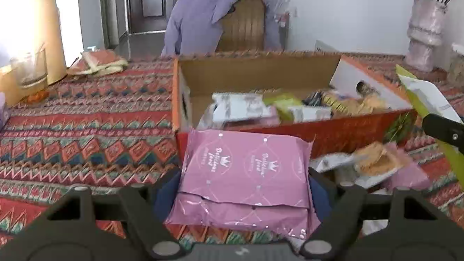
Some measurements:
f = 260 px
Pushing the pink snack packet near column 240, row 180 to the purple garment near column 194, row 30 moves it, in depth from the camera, farther
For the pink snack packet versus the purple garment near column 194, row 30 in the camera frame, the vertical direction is down.
